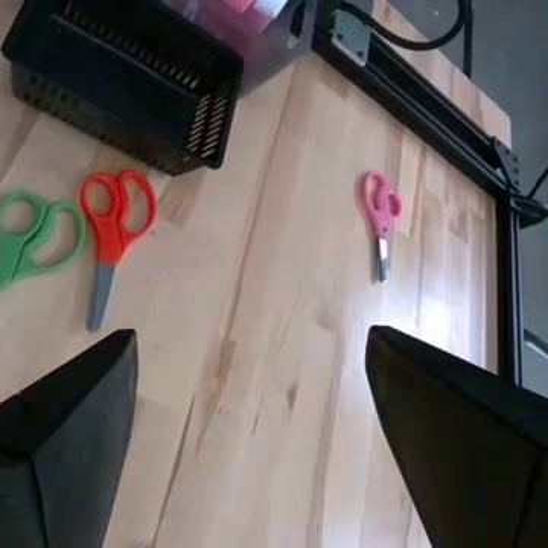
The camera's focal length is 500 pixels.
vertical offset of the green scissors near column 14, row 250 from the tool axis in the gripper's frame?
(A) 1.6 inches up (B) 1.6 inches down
B
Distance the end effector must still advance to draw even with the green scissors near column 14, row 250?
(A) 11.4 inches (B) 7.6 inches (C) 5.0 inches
B
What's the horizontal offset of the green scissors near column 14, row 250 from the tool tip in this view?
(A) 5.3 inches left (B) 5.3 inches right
A
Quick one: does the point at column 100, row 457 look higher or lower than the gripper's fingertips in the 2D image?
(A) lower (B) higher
A
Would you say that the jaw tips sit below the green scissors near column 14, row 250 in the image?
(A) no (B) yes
B
